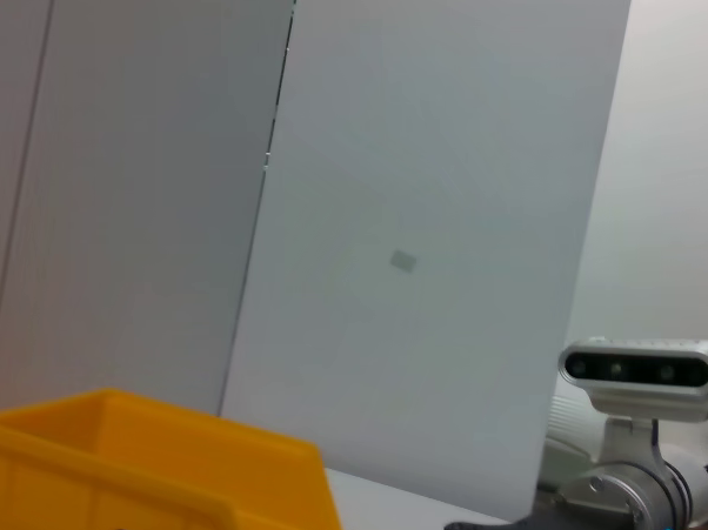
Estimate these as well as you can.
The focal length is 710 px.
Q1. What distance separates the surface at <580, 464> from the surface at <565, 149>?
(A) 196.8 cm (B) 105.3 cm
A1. (A)

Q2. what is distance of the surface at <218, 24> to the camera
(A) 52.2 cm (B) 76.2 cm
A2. (B)

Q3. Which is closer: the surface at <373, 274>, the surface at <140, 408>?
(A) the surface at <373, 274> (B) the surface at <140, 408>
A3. (B)

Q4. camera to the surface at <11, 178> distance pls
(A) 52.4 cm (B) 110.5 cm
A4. (A)

